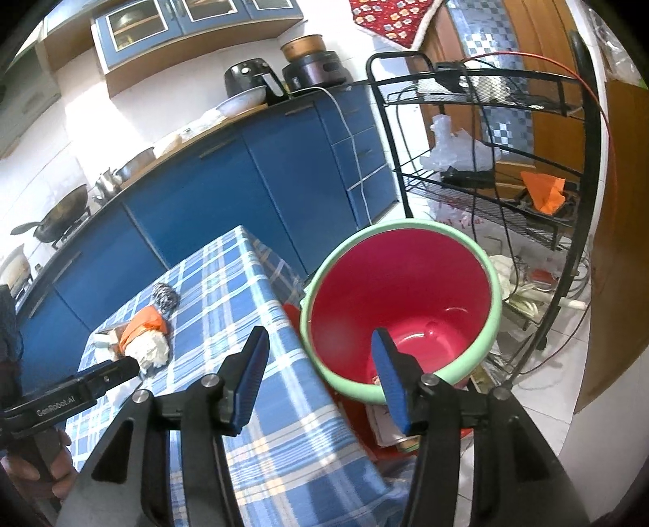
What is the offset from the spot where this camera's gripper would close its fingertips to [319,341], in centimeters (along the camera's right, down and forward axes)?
(-0.4, 5.7, 18.4)

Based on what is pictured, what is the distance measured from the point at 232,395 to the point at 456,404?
73 mm

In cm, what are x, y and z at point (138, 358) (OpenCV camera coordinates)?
(-23.8, 11.7, 24.5)

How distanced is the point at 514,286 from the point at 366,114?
112.9 cm

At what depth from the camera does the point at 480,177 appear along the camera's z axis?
41.2 centimetres

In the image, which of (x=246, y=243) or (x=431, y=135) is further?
(x=431, y=135)

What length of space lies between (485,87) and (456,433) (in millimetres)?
408

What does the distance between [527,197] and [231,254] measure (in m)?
0.583

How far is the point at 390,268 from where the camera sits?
15.31 inches

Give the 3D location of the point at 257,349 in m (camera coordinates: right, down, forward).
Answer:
(-0.027, 0.035, 0.100)

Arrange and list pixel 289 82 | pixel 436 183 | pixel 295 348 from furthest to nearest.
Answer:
1. pixel 289 82
2. pixel 436 183
3. pixel 295 348

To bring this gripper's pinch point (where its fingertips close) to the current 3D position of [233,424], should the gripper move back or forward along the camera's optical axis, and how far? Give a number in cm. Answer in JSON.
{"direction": "back", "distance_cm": 6.7}

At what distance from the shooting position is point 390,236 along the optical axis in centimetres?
35.2

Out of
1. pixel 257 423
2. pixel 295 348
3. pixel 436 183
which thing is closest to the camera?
pixel 257 423

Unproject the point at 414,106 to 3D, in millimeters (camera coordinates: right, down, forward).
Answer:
(458, -797, 975)

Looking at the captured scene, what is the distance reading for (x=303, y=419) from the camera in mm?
169

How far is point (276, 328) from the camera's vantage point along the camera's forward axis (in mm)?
257

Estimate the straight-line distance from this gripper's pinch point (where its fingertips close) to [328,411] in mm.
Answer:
82

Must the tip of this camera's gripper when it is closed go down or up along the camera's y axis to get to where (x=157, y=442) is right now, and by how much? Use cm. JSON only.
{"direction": "down", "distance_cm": 1.8}

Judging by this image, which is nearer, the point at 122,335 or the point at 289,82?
the point at 122,335

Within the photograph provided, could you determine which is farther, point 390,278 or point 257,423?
point 390,278

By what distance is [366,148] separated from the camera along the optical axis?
118.9 centimetres

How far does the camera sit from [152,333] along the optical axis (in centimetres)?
27.1

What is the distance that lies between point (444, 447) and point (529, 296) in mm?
521

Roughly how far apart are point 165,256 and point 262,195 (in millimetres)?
420

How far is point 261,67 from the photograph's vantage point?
0.847m

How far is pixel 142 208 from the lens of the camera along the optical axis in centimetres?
61.3
